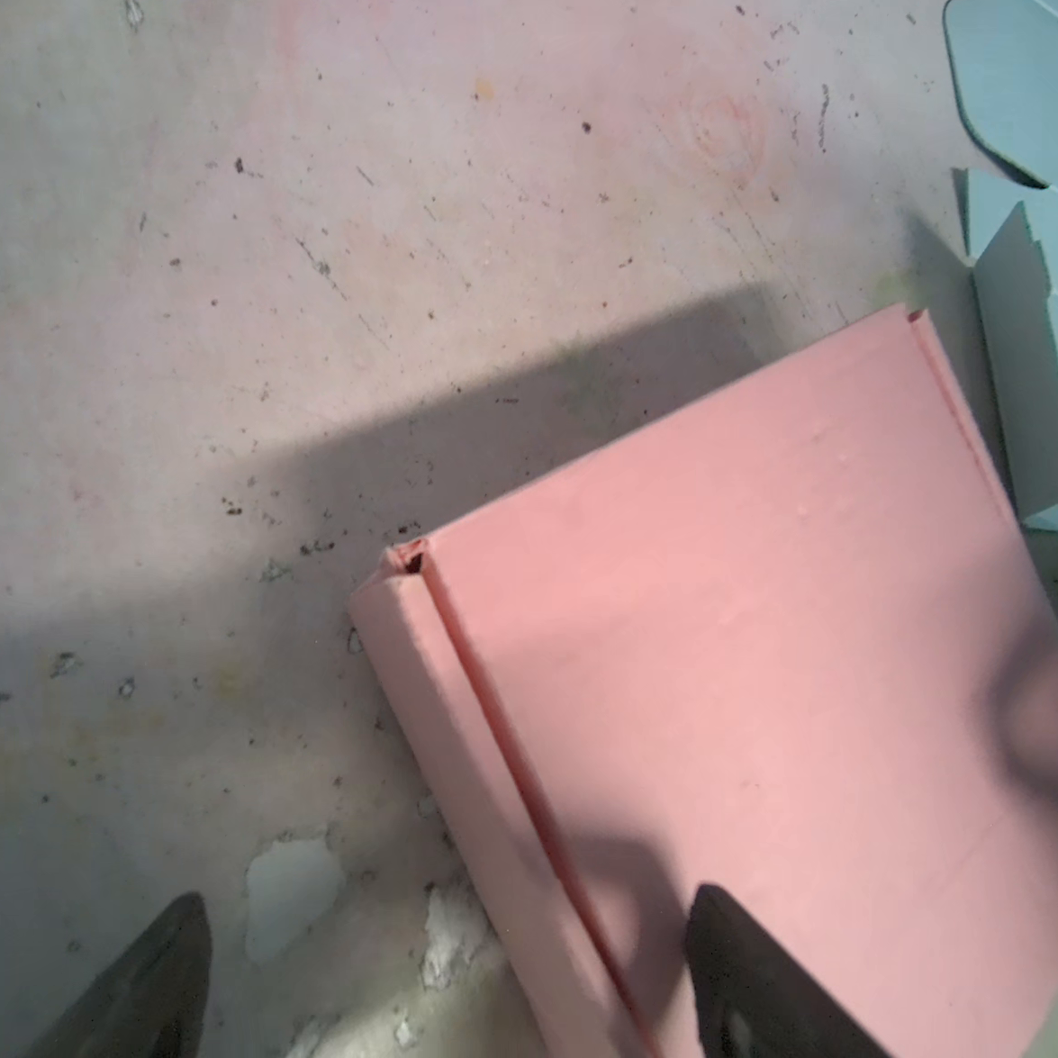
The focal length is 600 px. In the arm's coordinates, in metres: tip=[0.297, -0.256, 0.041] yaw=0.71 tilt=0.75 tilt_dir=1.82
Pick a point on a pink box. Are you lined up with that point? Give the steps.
Pink box: pixel (720, 662)
Where the gripper would land, going straight down: (374, 866)
Gap right in the image ≈ 0.050 m
Gap up in the image ≈ 0.037 m
Image right, in the arm's axes = (cos(yaw), sin(yaw)) = (cos(0.71), sin(0.71)) = (0.758, 0.652)
Image up, in the arm's axes = (-sin(yaw), cos(yaw)) = (-0.652, 0.758)
Move = gap right × image right + gap up × image up = 0.050 × (0.758, 0.652) + 0.037 × (-0.652, 0.758) = (0.014, 0.061) m
Goal = tip + move = (0.297, -0.256) + (0.014, 0.061) = (0.311, -0.195) m
Length of the move = √(0.014² + 0.061²) = 0.063 m
Lined up (within 0.02 m)? 0.063 ≥ 0.02, so no
